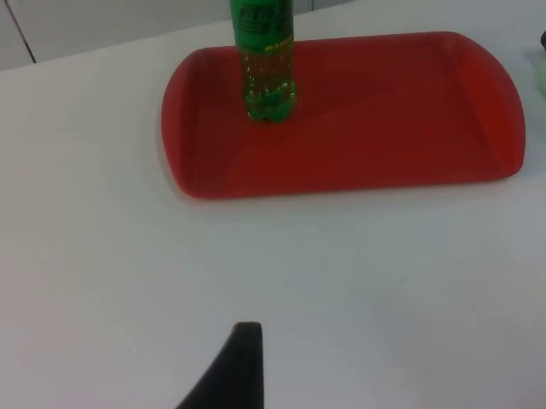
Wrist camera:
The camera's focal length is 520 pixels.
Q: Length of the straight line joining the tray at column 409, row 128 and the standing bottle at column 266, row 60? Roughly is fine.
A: Close to 17cm.
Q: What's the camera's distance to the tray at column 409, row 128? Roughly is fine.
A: Approximately 57cm.
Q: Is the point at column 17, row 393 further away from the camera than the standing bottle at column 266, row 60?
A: no
